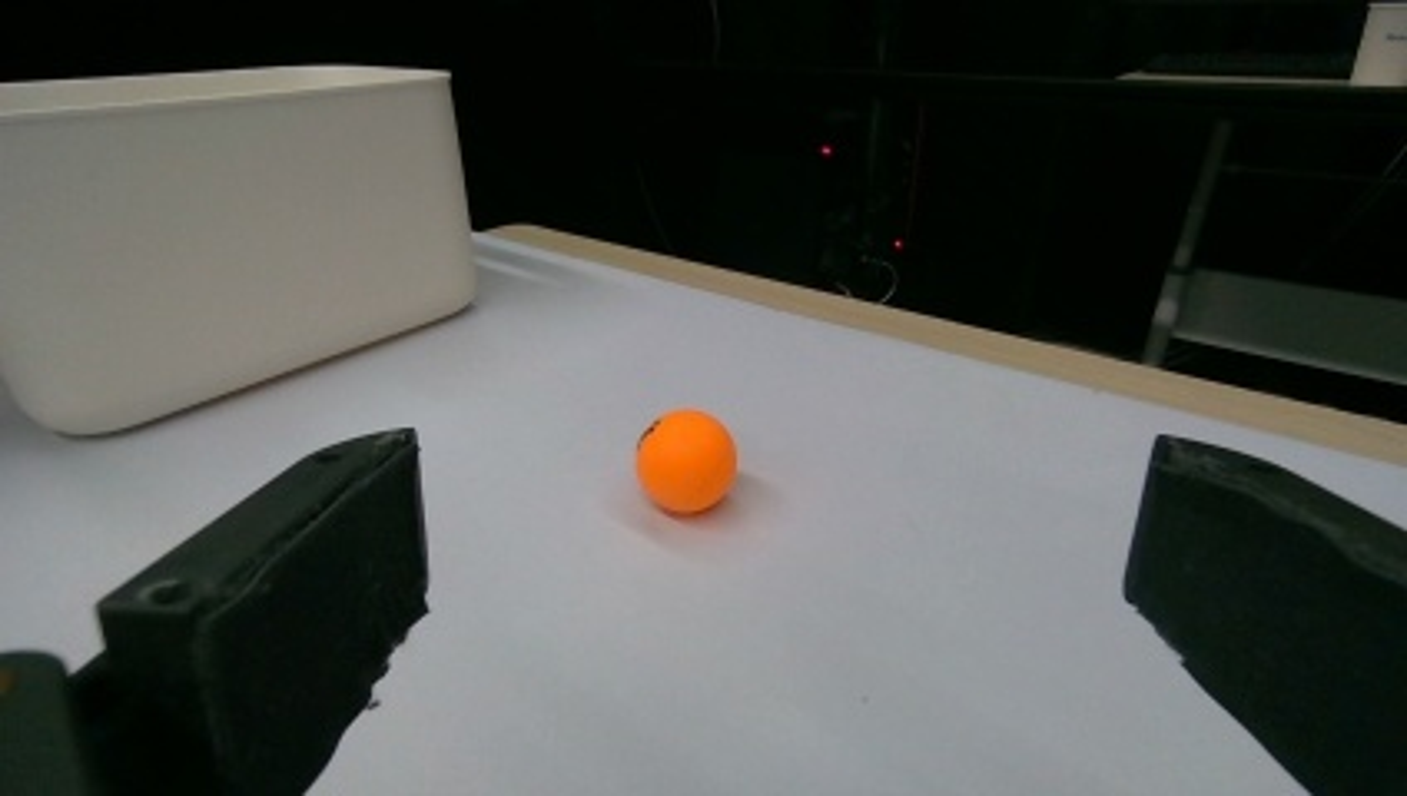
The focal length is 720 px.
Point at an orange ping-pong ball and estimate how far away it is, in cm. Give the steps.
Pixel: (685, 452)
Endpoints: (686, 409), (686, 512)
Apparent span = 512 - 409 = 103 px
True span ~ 3.9 cm
Depth = focal length * true span / apparent span = 720 * 3.9 / 103 = 27.3 cm
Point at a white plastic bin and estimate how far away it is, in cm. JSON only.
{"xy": [237, 240], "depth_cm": 35.5}
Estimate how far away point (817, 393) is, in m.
0.377
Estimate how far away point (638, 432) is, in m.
0.348
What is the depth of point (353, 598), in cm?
7.3
